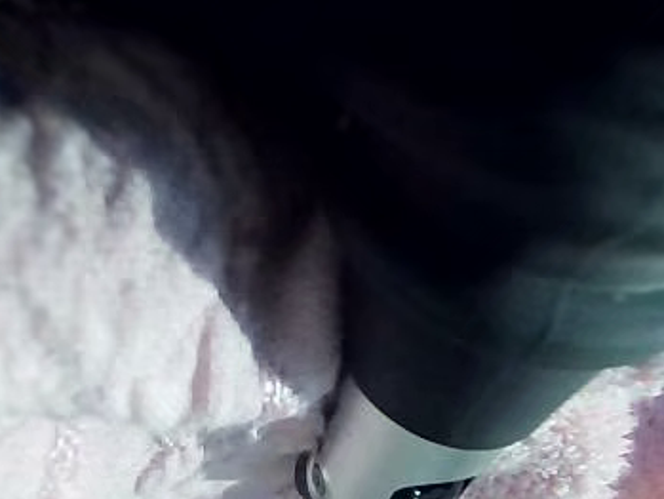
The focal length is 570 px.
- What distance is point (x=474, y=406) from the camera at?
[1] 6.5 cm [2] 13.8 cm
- [1]
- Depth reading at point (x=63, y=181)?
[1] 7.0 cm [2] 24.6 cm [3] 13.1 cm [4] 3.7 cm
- [1]
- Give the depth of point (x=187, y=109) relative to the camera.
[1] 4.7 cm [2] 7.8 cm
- [2]
